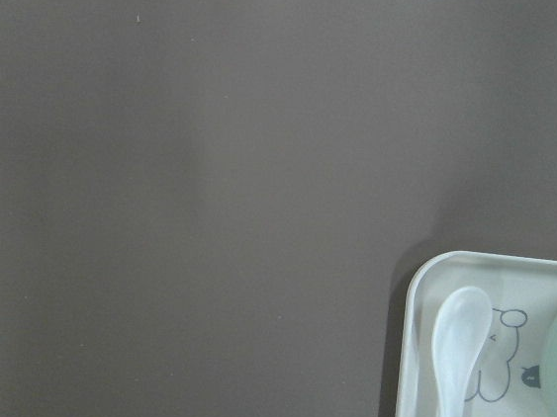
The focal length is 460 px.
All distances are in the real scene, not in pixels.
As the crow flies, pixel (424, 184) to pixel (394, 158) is 2.7 cm.
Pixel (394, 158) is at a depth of 30.7 cm.
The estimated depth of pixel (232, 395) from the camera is 28.8 cm.
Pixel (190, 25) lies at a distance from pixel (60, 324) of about 20.3 cm.
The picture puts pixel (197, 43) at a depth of 29.3 cm.
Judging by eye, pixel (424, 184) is 30.9 cm from the camera.
